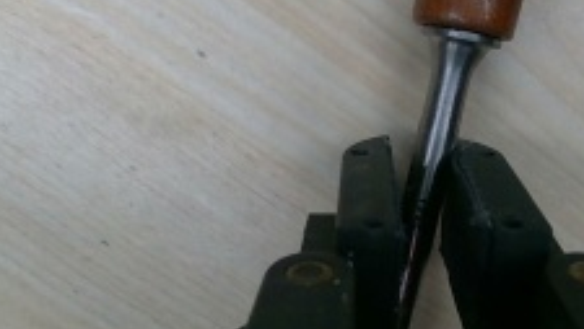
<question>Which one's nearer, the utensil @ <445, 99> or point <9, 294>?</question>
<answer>The utensil @ <445, 99>.</answer>
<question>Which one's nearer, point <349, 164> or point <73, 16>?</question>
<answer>Point <349, 164>.</answer>
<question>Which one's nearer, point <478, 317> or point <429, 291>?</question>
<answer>Point <478, 317>.</answer>
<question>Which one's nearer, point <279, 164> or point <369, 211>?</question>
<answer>Point <369, 211>.</answer>
